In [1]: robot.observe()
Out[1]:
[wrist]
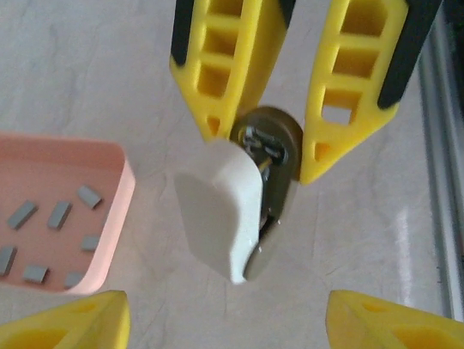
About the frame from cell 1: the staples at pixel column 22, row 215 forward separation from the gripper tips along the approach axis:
7.8 in
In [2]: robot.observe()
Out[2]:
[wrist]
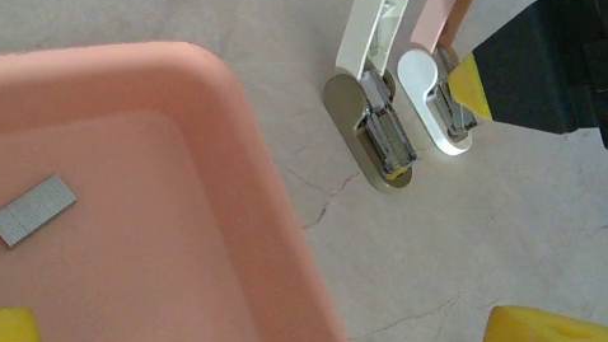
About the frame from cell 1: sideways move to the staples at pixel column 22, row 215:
7.4 in to the left
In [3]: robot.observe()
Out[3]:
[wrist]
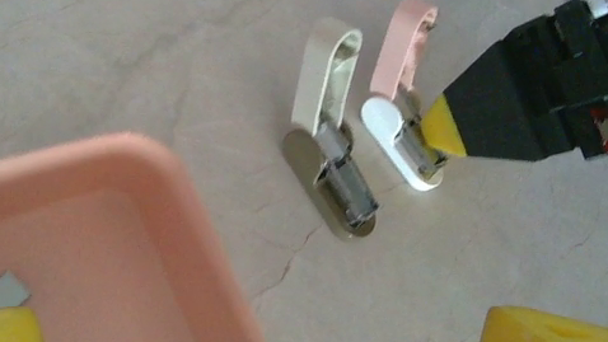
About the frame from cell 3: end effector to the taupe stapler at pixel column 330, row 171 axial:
5.9 in
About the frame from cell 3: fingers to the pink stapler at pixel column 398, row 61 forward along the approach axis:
7.5 in
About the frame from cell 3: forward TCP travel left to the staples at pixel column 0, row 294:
2.6 in
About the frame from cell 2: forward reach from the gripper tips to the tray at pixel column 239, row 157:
3.8 in
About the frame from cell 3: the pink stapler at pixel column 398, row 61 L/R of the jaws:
right
